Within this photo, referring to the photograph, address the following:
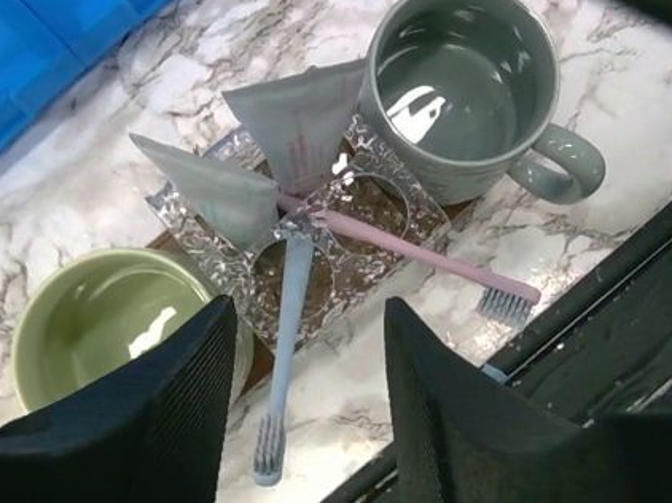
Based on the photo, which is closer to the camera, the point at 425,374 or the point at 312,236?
the point at 425,374

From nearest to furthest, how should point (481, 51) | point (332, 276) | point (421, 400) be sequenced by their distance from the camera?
point (421, 400), point (332, 276), point (481, 51)

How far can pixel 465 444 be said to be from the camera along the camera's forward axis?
0.065 meters

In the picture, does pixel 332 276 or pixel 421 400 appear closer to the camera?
pixel 421 400

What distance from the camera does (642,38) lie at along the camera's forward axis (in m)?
0.410

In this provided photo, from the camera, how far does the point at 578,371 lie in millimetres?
389

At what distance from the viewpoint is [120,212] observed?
1.266 ft

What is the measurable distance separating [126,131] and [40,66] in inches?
2.62

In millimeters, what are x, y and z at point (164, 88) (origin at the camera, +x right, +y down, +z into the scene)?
(-109, -104, 394)

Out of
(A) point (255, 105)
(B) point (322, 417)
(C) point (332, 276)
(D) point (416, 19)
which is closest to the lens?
(A) point (255, 105)

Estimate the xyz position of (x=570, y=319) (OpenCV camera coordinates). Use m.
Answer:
(0.148, 0.043, 0.394)

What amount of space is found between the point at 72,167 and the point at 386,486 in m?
0.275

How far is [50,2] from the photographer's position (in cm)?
32.0

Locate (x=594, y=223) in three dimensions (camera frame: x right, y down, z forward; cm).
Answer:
(16.6, -1.8, 39.8)

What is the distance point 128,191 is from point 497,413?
0.346 m

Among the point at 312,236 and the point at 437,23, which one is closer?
the point at 312,236

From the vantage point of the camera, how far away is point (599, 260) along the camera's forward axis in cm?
39.6

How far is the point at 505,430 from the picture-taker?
0.239ft

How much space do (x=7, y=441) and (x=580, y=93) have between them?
1.343 ft

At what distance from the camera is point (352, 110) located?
0.243 metres

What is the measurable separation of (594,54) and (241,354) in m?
0.303

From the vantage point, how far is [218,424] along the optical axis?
0.132 meters

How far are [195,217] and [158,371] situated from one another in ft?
0.609
